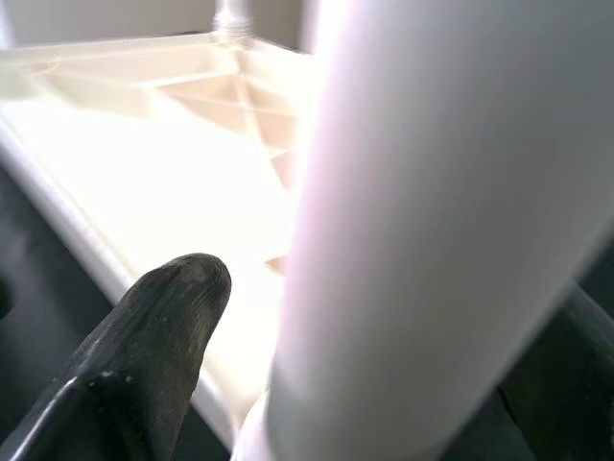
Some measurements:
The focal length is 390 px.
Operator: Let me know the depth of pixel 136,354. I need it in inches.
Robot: It's 2.3 inches away.
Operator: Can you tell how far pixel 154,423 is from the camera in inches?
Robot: Looks like 2.4 inches.
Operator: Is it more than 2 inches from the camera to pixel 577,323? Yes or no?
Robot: Yes.
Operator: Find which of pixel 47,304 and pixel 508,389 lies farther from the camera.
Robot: The farther one is pixel 47,304.
